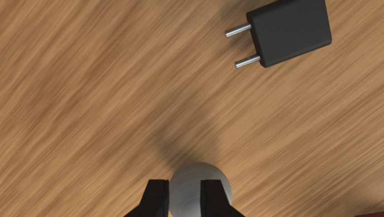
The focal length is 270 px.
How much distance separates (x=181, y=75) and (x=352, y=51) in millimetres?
107

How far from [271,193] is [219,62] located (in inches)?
4.27

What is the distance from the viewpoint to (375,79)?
0.171 m

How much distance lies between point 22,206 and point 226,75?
0.179 meters

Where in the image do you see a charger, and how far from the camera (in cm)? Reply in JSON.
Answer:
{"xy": [284, 30], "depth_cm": 14.5}

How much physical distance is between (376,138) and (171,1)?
16.7 centimetres

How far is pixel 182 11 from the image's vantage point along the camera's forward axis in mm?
154

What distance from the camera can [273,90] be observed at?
0.564ft

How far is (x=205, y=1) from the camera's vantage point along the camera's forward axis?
152mm

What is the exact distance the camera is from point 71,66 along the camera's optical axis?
0.537 feet

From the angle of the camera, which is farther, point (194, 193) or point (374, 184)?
point (374, 184)

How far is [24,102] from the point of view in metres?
0.171

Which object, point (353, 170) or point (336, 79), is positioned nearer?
point (336, 79)

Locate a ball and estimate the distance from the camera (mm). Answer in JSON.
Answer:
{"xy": [190, 188], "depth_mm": 155}

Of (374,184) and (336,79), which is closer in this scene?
(336,79)

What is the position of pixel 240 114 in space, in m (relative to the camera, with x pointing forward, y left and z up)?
(0.177, -0.032, -0.004)

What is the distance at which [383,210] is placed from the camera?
208 mm

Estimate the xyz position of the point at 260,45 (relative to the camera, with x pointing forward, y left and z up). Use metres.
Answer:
(0.147, -0.038, 0.035)

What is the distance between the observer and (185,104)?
0.570 ft
